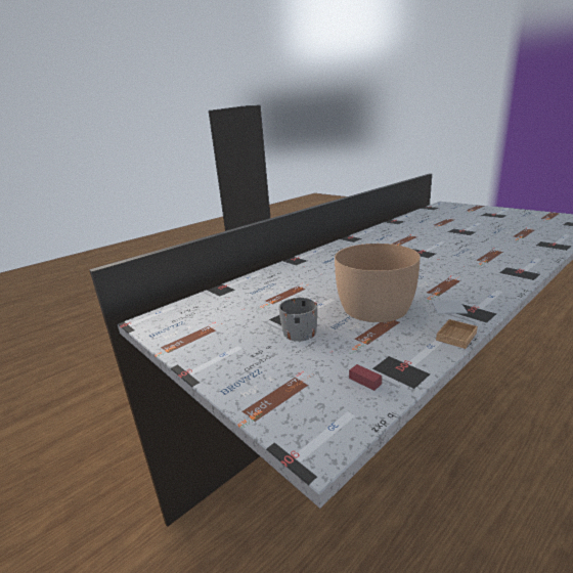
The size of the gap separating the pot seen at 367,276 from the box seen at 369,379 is 7.5 inches.
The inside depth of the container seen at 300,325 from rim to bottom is 2.6 inches.
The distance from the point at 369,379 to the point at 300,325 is 8.2 inches.
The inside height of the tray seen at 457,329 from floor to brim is 0.6 inches.
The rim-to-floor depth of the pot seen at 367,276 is 5.3 inches.
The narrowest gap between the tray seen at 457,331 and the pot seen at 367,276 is 3.6 inches.
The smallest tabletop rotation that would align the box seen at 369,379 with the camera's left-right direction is 45 degrees.
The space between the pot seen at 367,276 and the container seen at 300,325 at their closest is 3.1 inches.
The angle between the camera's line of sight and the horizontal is 23 degrees.
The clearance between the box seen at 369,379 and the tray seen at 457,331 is 7.8 inches.
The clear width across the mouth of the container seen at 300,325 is 3.2 inches.
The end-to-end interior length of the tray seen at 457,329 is 2.8 inches.
